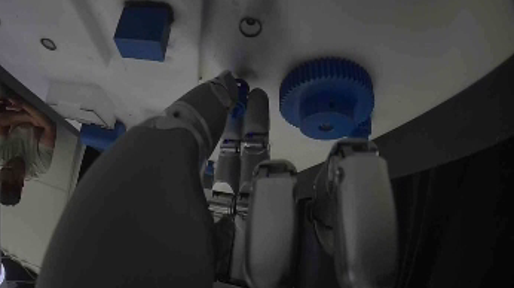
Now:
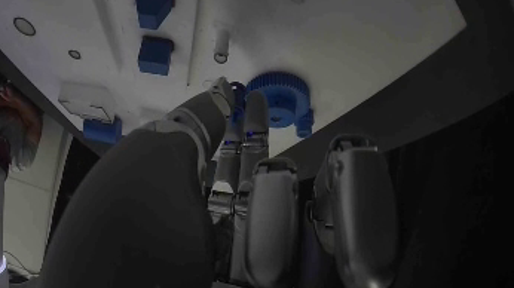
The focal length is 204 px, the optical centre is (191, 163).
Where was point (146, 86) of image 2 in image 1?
[145, 83]
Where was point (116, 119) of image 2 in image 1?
[118, 123]
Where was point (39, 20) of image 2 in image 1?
[0, 5]
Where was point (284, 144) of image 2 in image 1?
[323, 156]
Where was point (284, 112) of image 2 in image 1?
[338, 117]
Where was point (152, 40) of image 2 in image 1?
[138, 7]
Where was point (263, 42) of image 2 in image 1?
[317, 6]
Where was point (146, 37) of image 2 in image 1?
[129, 3]
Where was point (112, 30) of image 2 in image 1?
[86, 3]
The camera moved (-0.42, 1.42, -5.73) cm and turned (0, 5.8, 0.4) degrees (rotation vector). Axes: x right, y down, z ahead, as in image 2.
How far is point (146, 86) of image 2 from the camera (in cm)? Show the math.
Match in image 1: (145, 83)
Lens distortion: too large to triangulate
Estimated depth: about 20.6 cm
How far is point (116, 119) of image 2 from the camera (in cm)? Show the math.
Match in image 1: (118, 123)
Lens distortion: too large to triangulate
Estimated depth: about 29.3 cm
